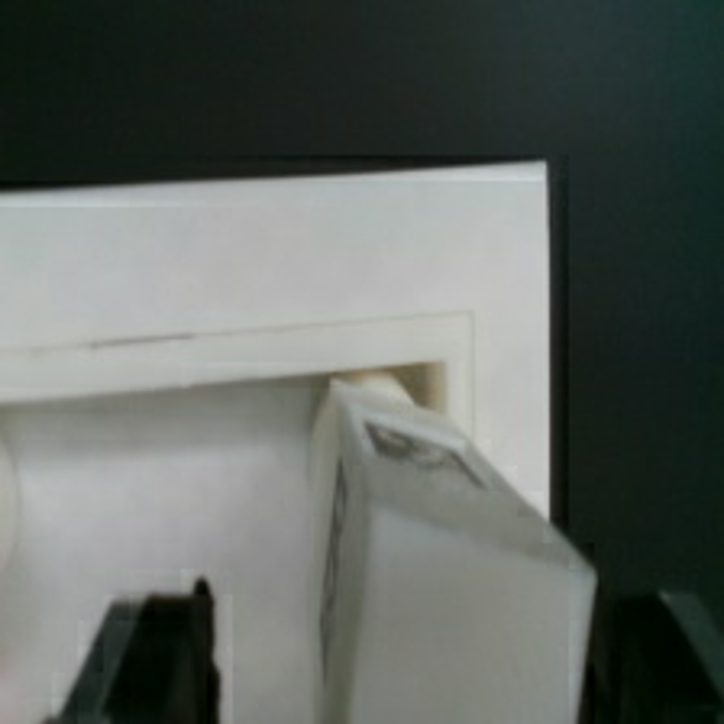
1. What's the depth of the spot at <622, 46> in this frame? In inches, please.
6.2
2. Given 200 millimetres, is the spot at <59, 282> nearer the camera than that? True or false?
true
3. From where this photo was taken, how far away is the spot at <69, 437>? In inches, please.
5.7
